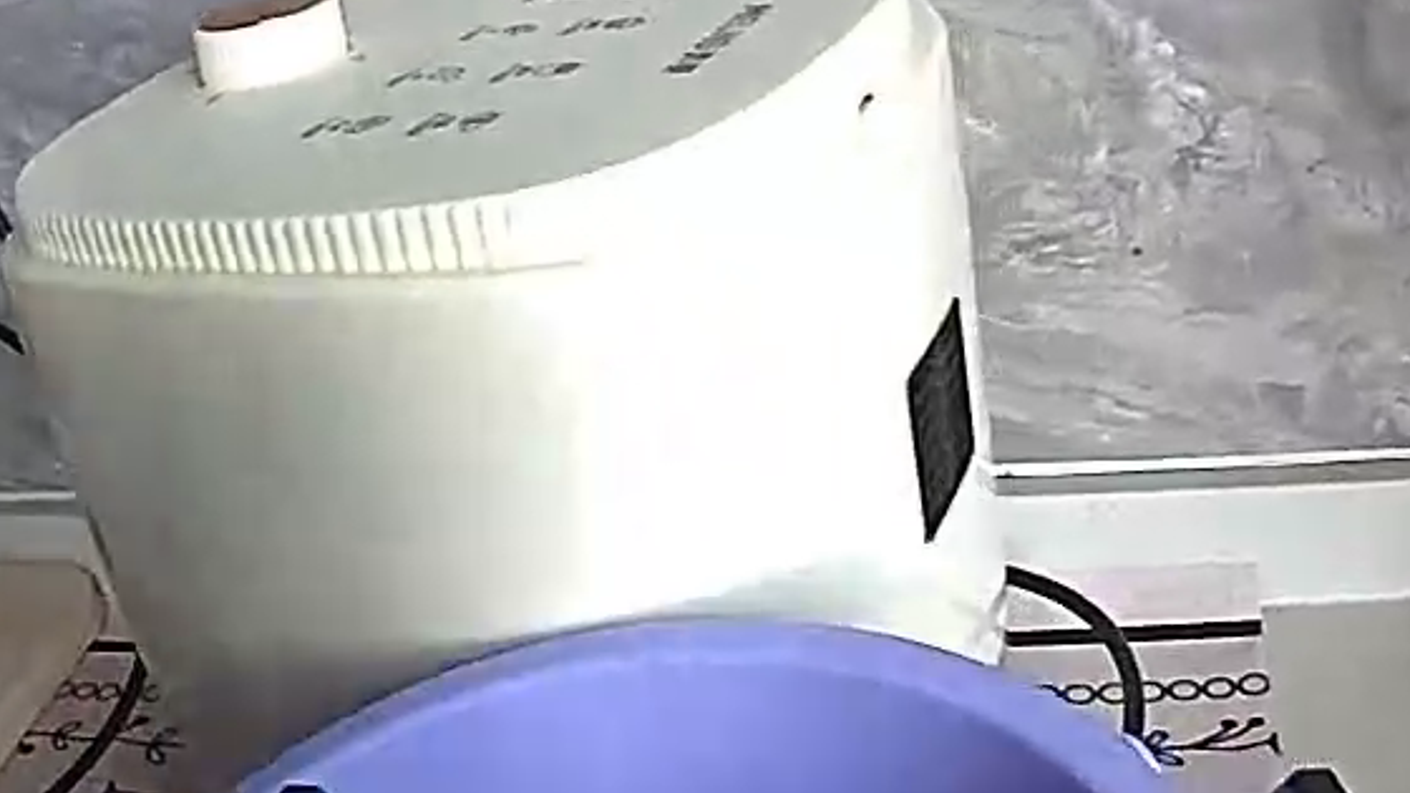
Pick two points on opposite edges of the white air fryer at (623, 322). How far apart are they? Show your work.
Physical size ~ 20.5 cm
Endpoints: (50, 413), (968, 269)
Apparent size = sqrt((968 - 50)**2 + (413 - 269)**2) = 929 px
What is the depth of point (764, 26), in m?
0.32
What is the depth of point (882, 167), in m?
0.31
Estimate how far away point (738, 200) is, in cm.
26.9
